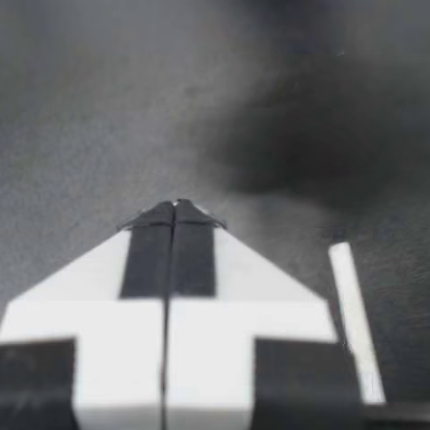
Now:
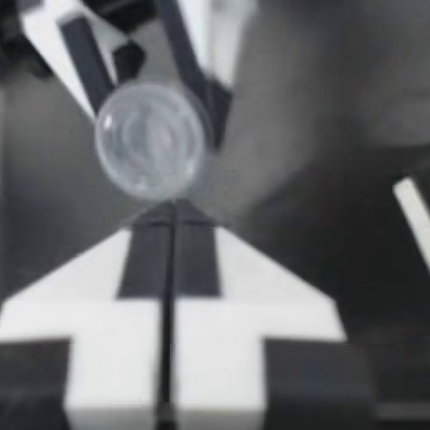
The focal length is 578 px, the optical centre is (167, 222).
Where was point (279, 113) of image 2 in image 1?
[234, 138]
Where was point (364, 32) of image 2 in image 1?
[338, 82]
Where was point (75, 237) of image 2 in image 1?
out of view
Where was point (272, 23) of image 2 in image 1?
[247, 37]
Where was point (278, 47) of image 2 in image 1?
[248, 66]
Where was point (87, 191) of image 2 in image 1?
[5, 154]
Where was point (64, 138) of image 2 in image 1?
out of view
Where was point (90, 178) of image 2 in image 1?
[11, 141]
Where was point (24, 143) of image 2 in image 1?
out of view
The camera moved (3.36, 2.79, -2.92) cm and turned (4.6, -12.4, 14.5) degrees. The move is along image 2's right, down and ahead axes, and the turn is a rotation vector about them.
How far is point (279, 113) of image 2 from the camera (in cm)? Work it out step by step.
Match in image 1: (234, 138)
Lens distortion: small
With the camera's turn undone = (234, 138) rotated by (-4.6, 12.4, -14.5) degrees = (345, 151)
Disparity in x = 345 - 279 = 66 px
Pixels from centre = 345 - 167 = 178 px
Depth = (focal length × move right - pixels from centre × move ahead) / disparity = (578 × 3.36 - 178 × (-2.92)) / 66 = (1942.08 - (-519.76)) / 66 = 2461.84 / 66 = 37.3 cm
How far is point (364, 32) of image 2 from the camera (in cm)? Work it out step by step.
Match in image 1: (338, 82)
Lens distortion: small
With the camera's turn undone = (338, 82) rotated by (-4.6, 12.4, -14.5) degrees = (440, 63)
Disparity in x = 440 - 364 = 76 px
Pixels from centre = 440 - 167 = 273 px
Depth = (focal length × move right - pixels from centre × move ahead) / disparity = (578 × 3.36 - 273 × (-2.92)) / 76 = (1942.08 - (-797.16)) / 76 = 2739.24 / 76 = 36.0 cm
